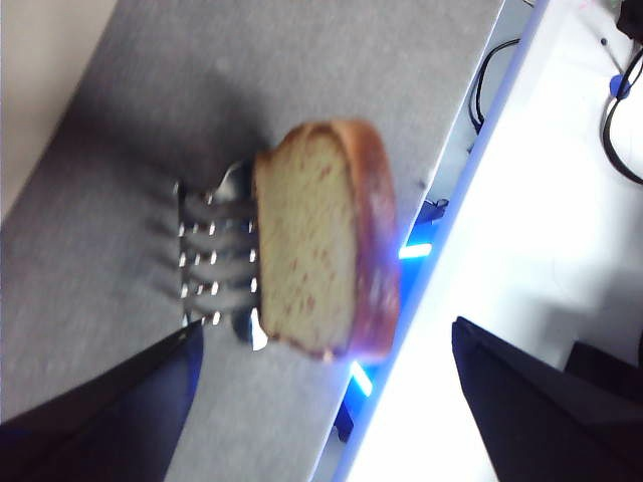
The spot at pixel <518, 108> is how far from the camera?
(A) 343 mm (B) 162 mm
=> A
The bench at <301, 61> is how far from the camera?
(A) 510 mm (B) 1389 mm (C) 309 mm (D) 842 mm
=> C
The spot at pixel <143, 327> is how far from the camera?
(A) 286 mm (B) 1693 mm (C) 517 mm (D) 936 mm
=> A
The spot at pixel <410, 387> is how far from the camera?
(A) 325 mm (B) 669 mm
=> A
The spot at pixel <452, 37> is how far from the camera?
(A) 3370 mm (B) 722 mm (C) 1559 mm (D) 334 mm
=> D
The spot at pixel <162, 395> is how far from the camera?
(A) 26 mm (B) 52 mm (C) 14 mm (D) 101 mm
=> D
